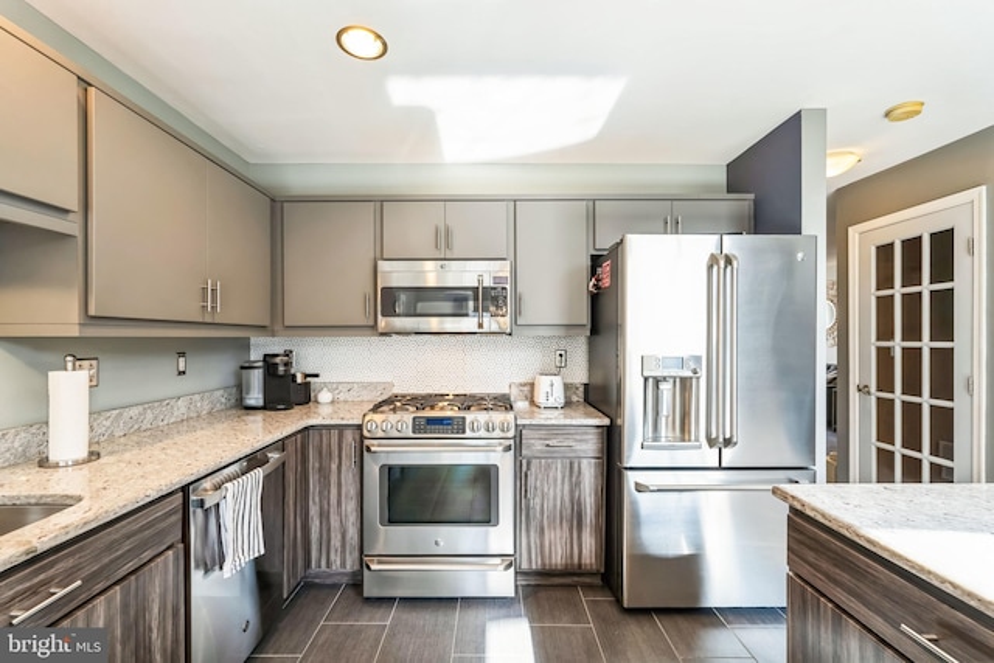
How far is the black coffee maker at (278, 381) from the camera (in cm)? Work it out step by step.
Opposite edges: (277, 353), (278, 410)
Real size ≈ 34.0 cm
Apparent size = √((278 − 277)² + (410 − 353)²) = 57 px
Focal length ≈ 430 px
Distance from the camera = focal length × real size / apparent size = 430 × 34.0 / 57 = 256.5 cm
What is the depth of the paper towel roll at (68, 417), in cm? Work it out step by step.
Opposite edges: (68, 370), (68, 463)
Real size ≈ 31.2 cm
Apparent size = 463 − 370 = 93 px
Distance from the camera = focal length × real size / apparent size = 430 × 31.2 / 93 = 144.3 cm
